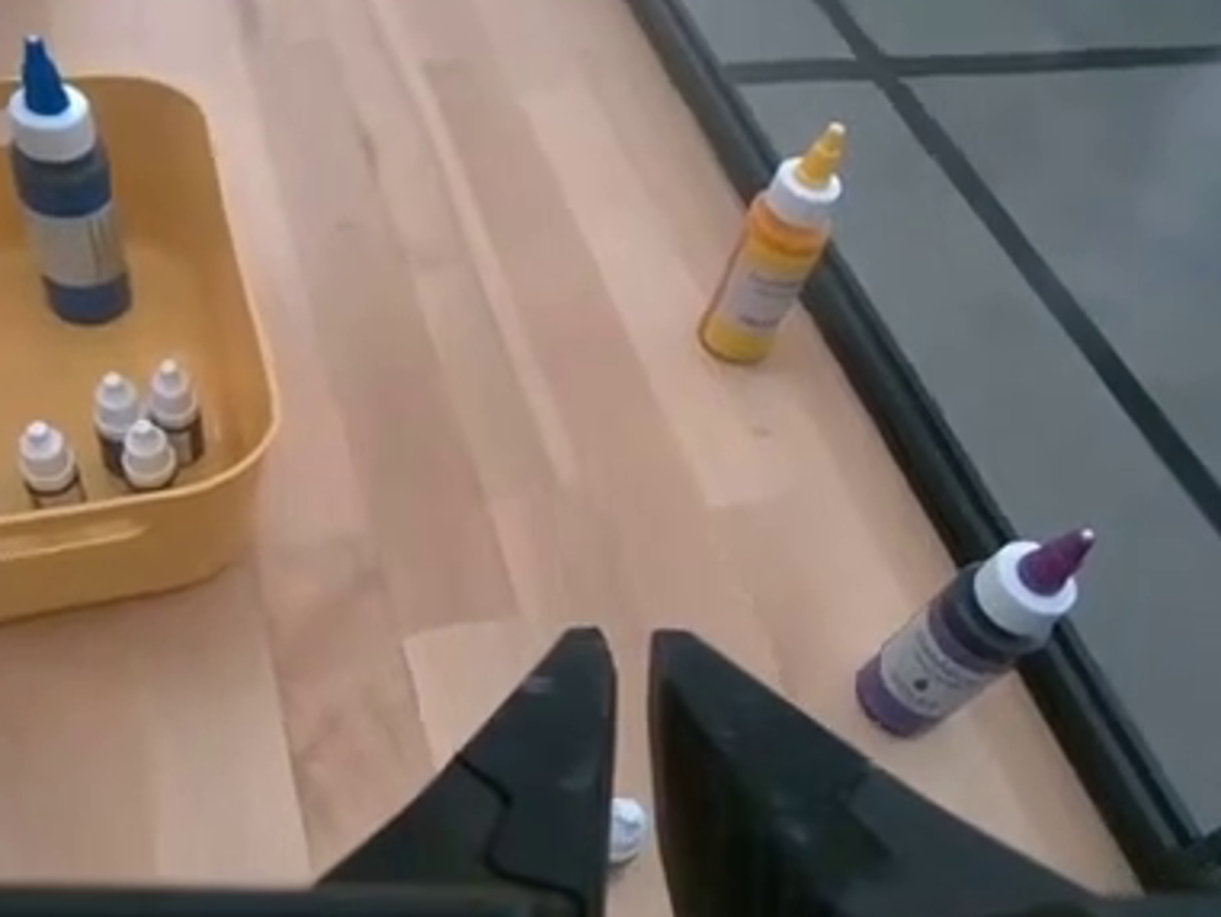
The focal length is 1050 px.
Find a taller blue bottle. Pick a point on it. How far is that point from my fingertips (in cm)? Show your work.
Where the fingertips would meet: pixel (617, 705), depth ≈ 10.9 cm
Taller blue bottle: pixel (62, 190), depth ≈ 38.1 cm
Ahead = object depth - fingertip depth = 38.1 - 10.9 = 27.2 cm
Right of the fingertips ≈ -17.7 cm
Down from the fingertips ≈ -14.2 cm
Distance = √(ahead² + right² + down²) = √(27.2² + (-17.7)² + (-14.2)²) = 35.4 cm
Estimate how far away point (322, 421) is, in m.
0.432
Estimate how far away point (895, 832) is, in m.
0.066
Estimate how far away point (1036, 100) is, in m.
2.255
